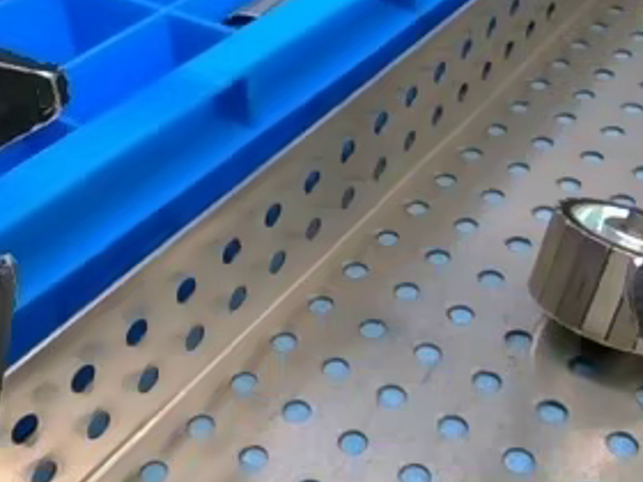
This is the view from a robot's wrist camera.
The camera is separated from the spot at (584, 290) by 19.9 centimeters.
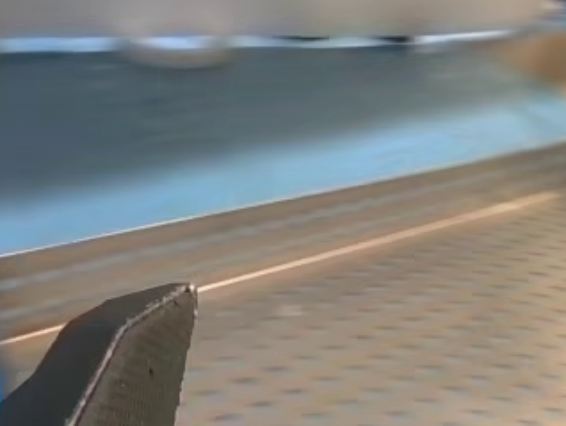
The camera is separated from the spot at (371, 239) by 38.7 centimeters.
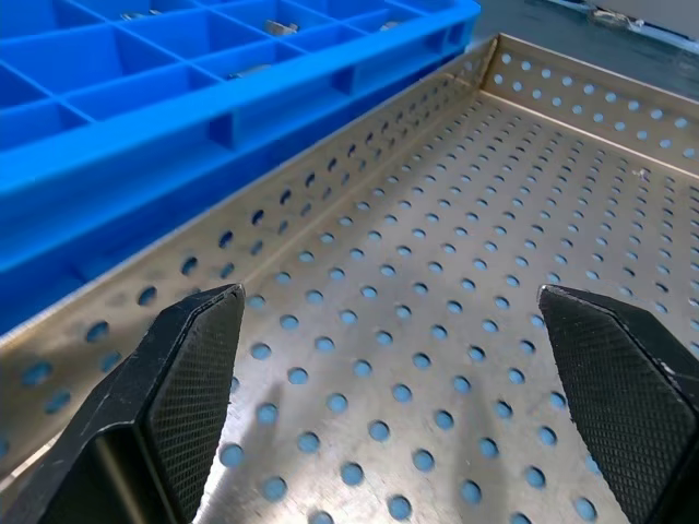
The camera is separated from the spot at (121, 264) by 10.6 centimeters.
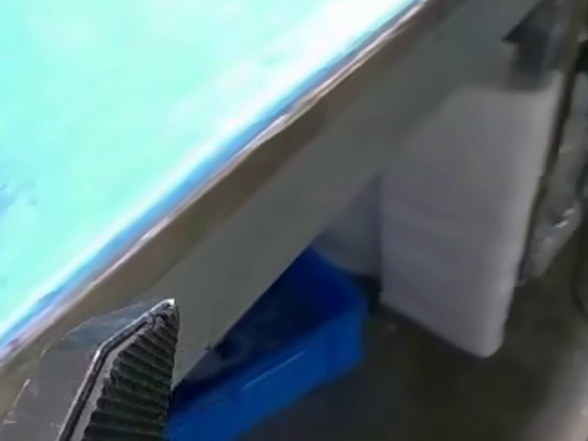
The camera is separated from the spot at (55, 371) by 7.9 centimeters.
